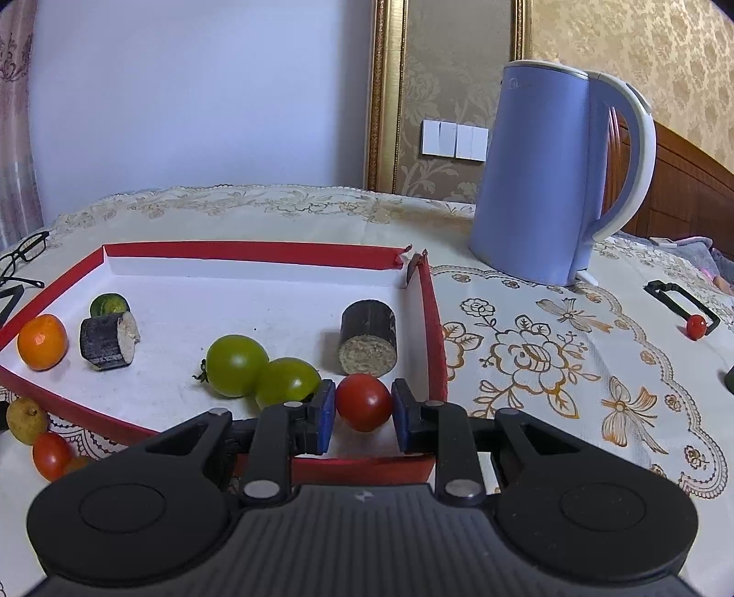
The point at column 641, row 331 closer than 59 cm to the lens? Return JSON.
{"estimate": true}

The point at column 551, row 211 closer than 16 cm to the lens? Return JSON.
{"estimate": false}

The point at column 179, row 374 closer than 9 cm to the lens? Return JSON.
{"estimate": false}

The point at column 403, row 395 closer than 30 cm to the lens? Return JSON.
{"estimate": true}

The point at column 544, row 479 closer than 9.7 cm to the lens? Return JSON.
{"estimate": true}

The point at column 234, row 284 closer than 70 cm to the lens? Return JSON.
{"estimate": true}

